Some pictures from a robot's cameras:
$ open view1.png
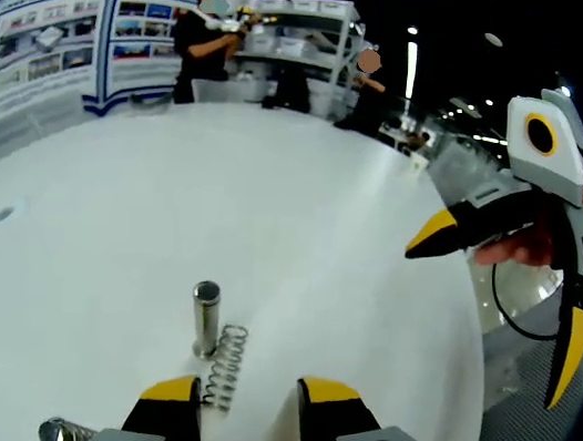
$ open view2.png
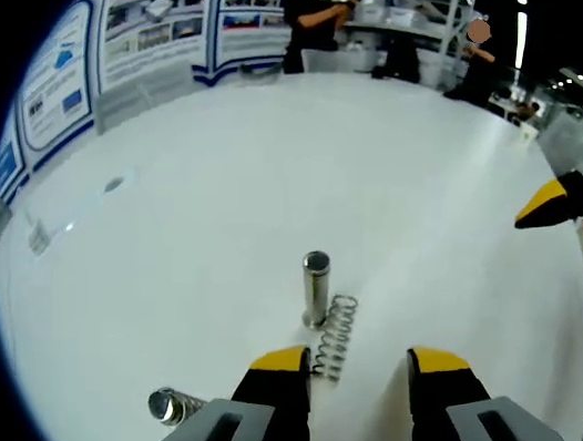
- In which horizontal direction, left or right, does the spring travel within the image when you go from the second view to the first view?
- left
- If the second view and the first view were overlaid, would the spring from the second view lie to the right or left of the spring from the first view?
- right
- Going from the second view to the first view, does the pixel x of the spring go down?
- yes
